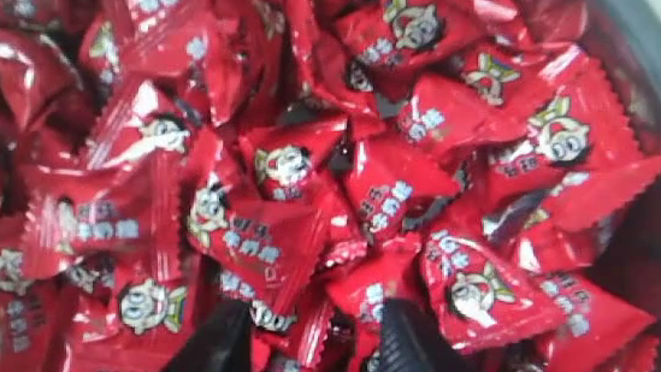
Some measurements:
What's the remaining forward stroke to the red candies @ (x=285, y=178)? 35 millimeters
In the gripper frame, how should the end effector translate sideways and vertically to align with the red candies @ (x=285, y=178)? left: 7 millimeters / up: 22 millimeters
